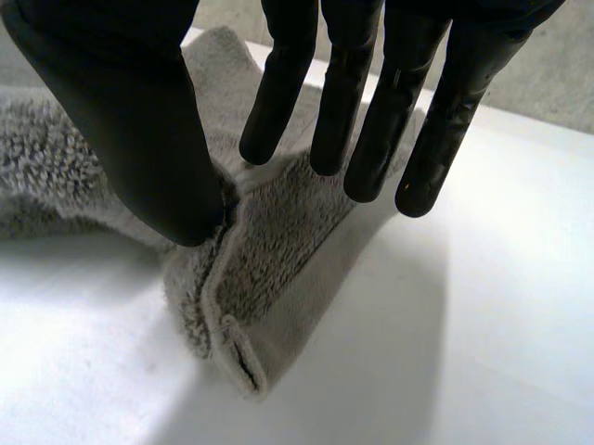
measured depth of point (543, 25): 499 millimetres
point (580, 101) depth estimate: 523 millimetres
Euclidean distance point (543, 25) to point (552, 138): 162 millimetres
